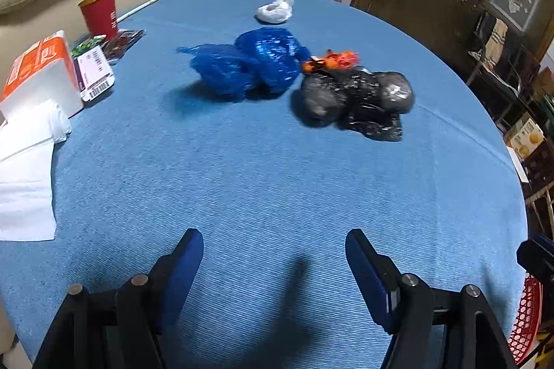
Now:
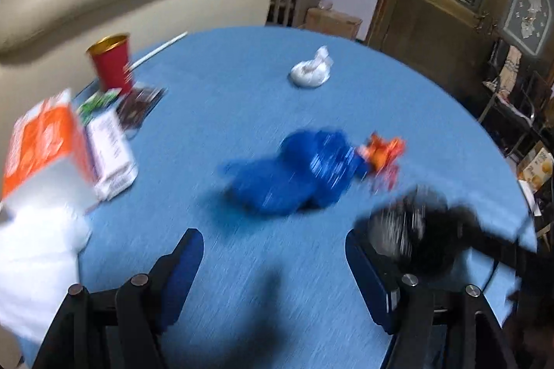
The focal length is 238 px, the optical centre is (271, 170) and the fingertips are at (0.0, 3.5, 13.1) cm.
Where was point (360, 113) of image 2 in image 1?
[321, 40]
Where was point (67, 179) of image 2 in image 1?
[58, 79]
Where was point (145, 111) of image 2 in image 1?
[126, 46]
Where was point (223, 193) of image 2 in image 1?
[189, 87]
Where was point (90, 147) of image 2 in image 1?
[78, 70]
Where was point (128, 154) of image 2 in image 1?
[109, 70]
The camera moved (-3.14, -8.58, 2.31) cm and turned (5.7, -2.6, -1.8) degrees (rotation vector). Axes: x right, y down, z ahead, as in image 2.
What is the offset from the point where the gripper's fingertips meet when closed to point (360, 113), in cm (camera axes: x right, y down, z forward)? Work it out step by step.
In image 1: (321, 40)
Lens distortion: too large to triangulate
Depth by eye ≈ 33.1 cm
Right of the camera ≈ 13.3 cm
Down from the camera ≈ -8.6 cm
From the fingertips = (right, down, depth) − fingertips = (13.3, -8.6, 33.1) − (0.0, 3.5, 13.1) = (13.3, -12.1, 20.0) cm
Between the fingers? no
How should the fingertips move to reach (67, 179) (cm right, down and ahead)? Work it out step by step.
In image 1: (58, 79)
Lens distortion: too large to triangulate
Depth by eye ≈ 14.2 cm
Right of the camera ≈ -16.9 cm
Down from the camera ≈ 0.7 cm
From the fingertips = (right, down, depth) − fingertips = (-16.9, 0.7, 14.2) − (0.0, 3.5, 13.1) = (-16.9, -2.8, 1.1) cm
Between the fingers? no
